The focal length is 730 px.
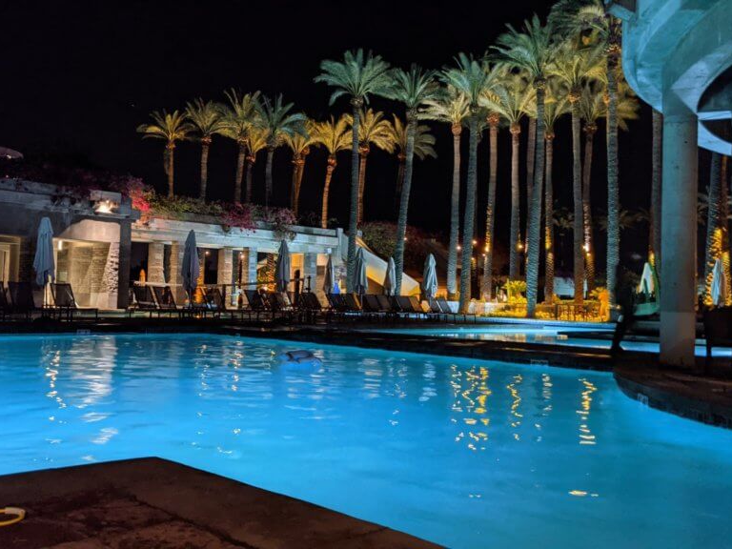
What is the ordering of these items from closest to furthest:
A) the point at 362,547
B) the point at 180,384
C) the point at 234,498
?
the point at 362,547 → the point at 234,498 → the point at 180,384

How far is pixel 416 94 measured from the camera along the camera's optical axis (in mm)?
35280

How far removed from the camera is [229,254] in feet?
113

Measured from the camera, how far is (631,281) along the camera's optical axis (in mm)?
10542

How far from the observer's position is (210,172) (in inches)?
1947

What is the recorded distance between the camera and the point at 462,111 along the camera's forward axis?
1451 inches

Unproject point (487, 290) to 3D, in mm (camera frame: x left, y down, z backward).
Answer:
(-5781, 749, -35095)

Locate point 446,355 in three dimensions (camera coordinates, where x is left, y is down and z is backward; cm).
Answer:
(-140, 140, -1278)

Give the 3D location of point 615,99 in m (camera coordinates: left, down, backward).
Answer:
(-9.58, -6.74, -28.56)

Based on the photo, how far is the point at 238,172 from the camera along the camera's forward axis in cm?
4157

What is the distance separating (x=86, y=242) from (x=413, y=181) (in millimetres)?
35091

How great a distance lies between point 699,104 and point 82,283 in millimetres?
22111

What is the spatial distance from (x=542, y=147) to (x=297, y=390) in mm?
23864

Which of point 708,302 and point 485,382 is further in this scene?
point 708,302

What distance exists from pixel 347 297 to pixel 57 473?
2019 centimetres

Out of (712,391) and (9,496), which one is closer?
(9,496)

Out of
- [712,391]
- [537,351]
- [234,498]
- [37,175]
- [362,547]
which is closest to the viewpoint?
[362,547]

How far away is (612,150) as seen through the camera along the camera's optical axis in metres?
28.9

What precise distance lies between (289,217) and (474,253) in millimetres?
23747

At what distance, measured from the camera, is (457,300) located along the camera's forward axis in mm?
37546

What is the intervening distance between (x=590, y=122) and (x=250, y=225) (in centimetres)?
1730

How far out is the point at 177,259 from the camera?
32.4m

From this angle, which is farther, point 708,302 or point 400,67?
point 400,67
